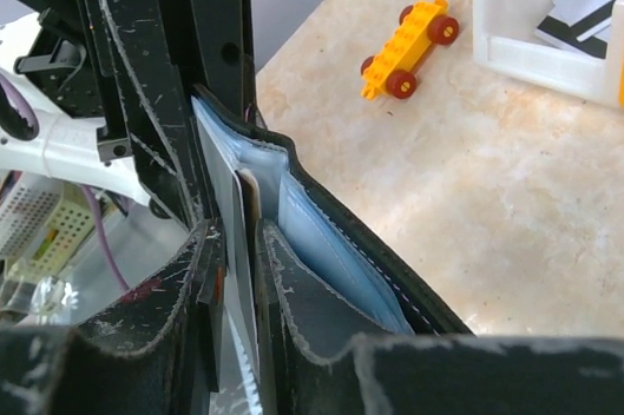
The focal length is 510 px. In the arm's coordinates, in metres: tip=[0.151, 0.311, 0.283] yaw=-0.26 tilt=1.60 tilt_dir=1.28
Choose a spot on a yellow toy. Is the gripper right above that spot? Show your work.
Yellow toy: at (427, 28)
Spot straight below the gripper: (235, 229)
Offset right in the image ≈ 0.017 m
Offset up in the image ≈ 0.334 m
Image right, in the arm's axes = (cos(yaw), sin(yaw)) = (cos(-0.26), sin(-0.26)) = (0.966, -0.257)
Image up, in the arm's axes = (-sin(yaw), cos(yaw)) = (0.257, 0.966)
Move = offset right × image right + offset up × image up = 0.017 × (0.966, -0.257) + 0.334 × (0.257, 0.966) = (0.102, 0.318) m
New position = tip + move = (0.151, 0.311) + (0.102, 0.318) = (0.253, 0.629) m
Length of the move = √(0.102² + 0.318²) = 0.334 m
Lined up (within 0.02 m)? 0.334 ≥ 0.02, so no
